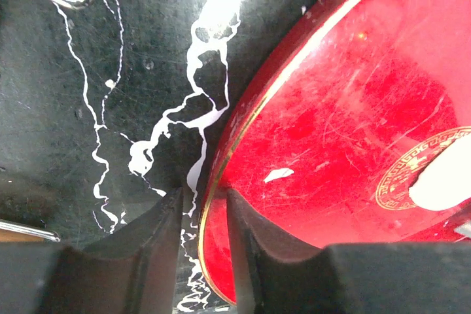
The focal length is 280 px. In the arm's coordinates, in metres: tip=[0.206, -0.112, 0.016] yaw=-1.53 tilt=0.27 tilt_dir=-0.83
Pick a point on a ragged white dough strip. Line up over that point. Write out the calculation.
Ragged white dough strip: at (454, 178)
Where the gripper would land: (203, 193)
Error right in the image ≈ 0.162 m
Error up in the image ≈ -0.014 m (as if seen from straight overhead; perspective puts the point's pixel above the landing spot)
Image right, in the arm's axes = (cos(yaw), sin(yaw)) = (cos(-1.53), sin(-1.53)) = (0.041, -0.999)
Image up, in the arm's axes = (-sin(yaw), cos(yaw)) = (0.999, 0.041)
Move = error right × image right + error up × image up = 0.162 × (0.041, -0.999) + (-0.014) × (0.999, 0.041) = (-0.007, -0.162) m
Target = tip + move = (0.206, -0.112) + (-0.007, -0.162) = (0.199, -0.274) m
Distance to move = √((-0.007)² + (-0.162)²) = 0.162 m
Lined up to begin with (within 0.02 m)? 0.162 ≥ 0.02, so no
